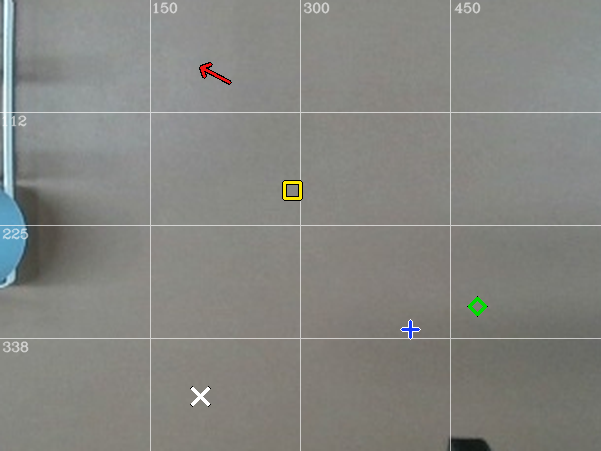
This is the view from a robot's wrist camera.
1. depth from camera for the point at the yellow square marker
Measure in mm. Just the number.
588
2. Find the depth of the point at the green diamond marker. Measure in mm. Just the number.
597
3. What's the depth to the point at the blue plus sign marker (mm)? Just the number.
599
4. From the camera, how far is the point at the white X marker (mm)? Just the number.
603
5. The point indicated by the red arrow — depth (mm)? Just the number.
579
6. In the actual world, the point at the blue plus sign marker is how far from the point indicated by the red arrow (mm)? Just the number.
258
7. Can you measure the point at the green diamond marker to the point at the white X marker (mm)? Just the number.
227
